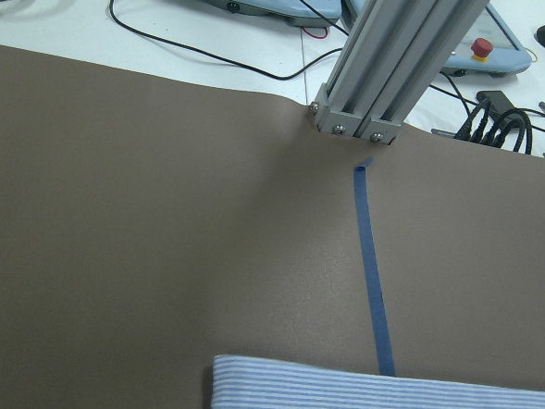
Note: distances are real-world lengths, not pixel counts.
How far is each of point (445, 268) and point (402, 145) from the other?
0.112 meters

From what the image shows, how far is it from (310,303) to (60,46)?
400 mm

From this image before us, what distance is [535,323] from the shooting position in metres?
0.291

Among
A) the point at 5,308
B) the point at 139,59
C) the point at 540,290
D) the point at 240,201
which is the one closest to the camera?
the point at 5,308

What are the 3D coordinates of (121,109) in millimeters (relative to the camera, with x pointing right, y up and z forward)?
(-103, 65, 298)

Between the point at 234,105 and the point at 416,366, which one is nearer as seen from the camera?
the point at 416,366

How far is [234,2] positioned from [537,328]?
1.647 ft

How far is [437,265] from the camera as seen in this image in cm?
29.6

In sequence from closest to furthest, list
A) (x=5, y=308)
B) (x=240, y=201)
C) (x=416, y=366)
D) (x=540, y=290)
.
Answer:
1. (x=5, y=308)
2. (x=416, y=366)
3. (x=240, y=201)
4. (x=540, y=290)

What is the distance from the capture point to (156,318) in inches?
8.88

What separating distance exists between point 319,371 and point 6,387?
146 millimetres

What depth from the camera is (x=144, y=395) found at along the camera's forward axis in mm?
204

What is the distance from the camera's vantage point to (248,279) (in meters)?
0.252

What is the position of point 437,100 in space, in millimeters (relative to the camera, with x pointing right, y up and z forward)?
(228, 144, 591)

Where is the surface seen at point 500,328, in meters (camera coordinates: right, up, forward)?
(0.151, -0.082, 0.280)

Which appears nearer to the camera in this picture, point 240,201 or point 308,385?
point 308,385

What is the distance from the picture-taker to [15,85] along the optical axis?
0.285m

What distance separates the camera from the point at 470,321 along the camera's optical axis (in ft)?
0.912

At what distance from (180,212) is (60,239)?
0.067 meters

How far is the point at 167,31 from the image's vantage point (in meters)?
0.529

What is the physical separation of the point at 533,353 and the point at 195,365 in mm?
219

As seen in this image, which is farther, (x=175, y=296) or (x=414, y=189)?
(x=414, y=189)

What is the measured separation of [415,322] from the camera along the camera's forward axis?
10.48 inches
